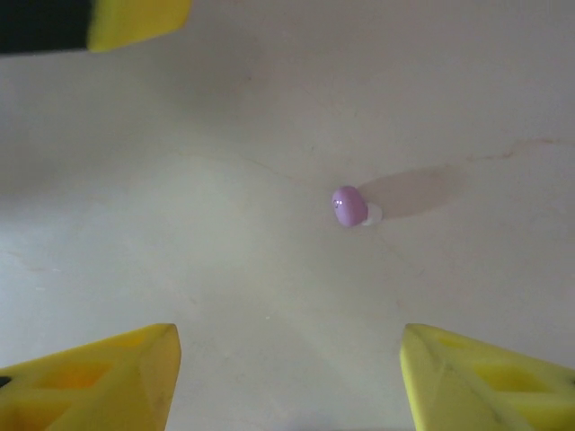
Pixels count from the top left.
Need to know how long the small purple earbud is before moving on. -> 2.6 centimetres
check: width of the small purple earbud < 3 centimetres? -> yes
